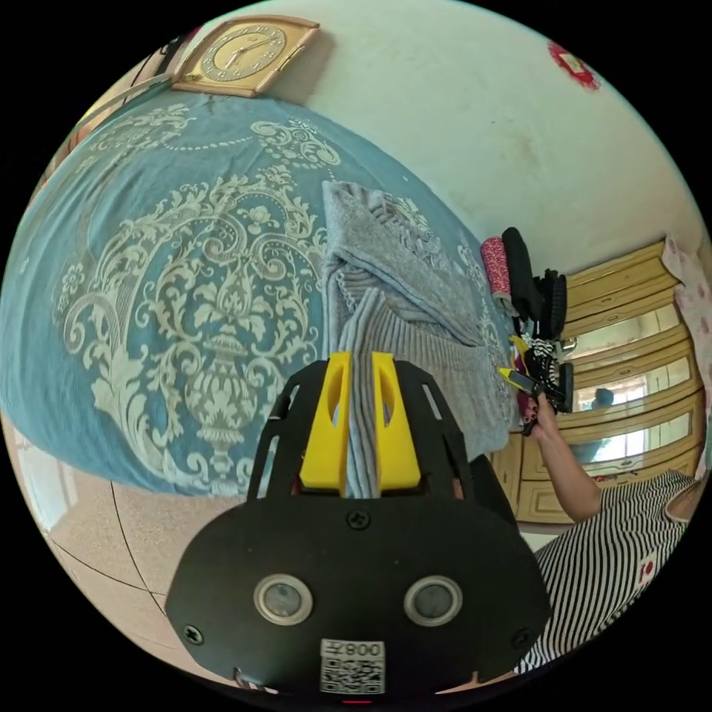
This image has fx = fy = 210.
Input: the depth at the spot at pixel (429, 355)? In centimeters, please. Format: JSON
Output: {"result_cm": 38.4}
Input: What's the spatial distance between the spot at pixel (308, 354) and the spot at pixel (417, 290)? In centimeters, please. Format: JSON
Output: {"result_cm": 26.5}
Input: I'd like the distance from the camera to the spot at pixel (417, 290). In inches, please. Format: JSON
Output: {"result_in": 15.6}
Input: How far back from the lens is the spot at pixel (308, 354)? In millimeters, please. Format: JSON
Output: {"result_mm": 261}
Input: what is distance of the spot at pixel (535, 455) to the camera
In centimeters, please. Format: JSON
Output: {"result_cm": 126.7}
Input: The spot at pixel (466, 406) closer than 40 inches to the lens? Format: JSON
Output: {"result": true}
